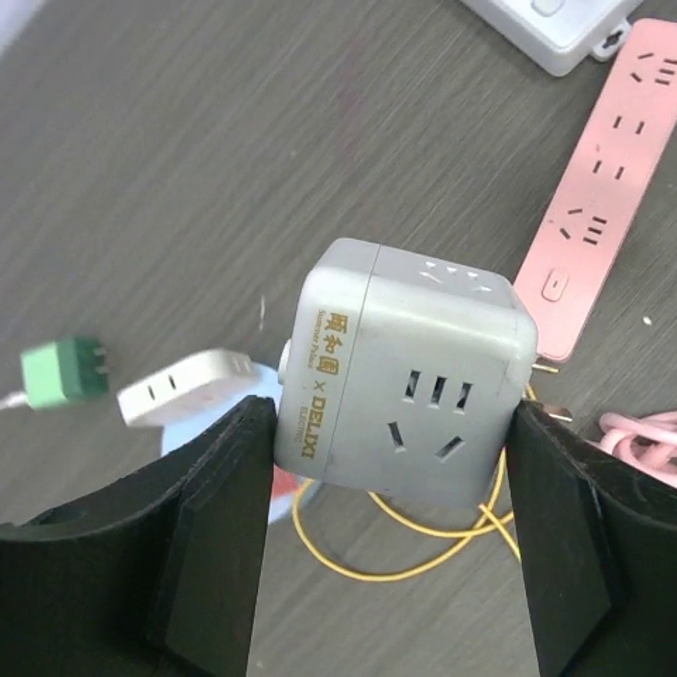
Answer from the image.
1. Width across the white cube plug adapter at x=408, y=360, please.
0.057 meters
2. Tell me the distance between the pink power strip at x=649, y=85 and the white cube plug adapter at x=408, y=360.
0.265 meters
